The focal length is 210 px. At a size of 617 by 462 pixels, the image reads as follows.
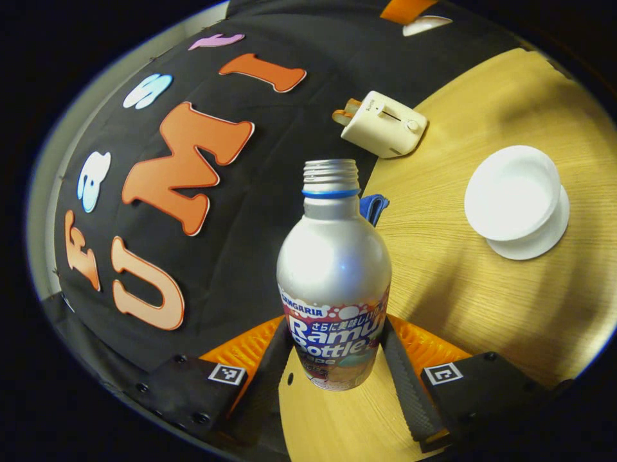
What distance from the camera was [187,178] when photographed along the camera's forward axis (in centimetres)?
44.4

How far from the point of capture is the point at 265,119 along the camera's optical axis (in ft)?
1.51

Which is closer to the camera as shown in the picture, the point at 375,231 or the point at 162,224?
the point at 375,231

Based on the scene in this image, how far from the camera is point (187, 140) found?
429mm

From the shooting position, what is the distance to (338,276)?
0.08 m

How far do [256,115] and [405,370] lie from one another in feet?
1.98

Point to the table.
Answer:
[501, 301]

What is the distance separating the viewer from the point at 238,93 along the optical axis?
0.42 metres

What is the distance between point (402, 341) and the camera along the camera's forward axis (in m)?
0.09

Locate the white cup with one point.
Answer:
(513, 192)

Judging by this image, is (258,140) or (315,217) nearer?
(315,217)

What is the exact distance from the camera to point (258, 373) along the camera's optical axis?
7.3 cm

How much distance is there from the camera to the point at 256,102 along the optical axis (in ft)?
1.44

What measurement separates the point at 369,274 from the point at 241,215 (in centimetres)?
45.1

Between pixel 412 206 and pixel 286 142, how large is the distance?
0.37 metres

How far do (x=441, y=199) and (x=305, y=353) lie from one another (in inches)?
9.48

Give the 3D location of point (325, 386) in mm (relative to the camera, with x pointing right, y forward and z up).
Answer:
(8, 114, -135)

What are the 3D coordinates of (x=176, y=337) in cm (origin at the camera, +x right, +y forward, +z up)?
(-43.2, 46.2, -37.1)

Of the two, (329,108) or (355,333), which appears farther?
(329,108)
